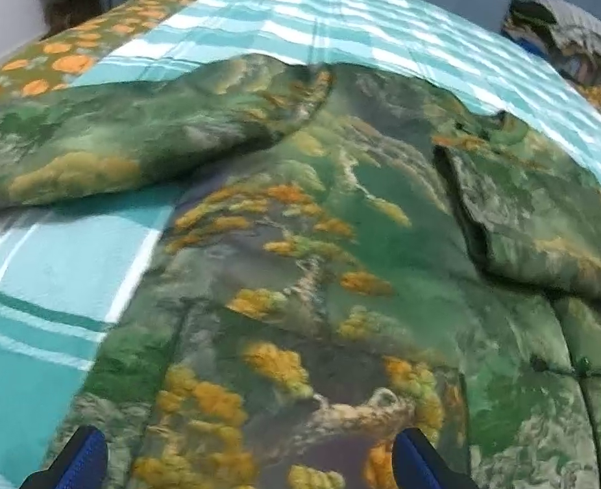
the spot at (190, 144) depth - 23.8 cm
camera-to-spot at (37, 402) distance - 13.1 cm
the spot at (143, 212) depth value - 22.7 cm
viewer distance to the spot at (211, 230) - 21.3 cm
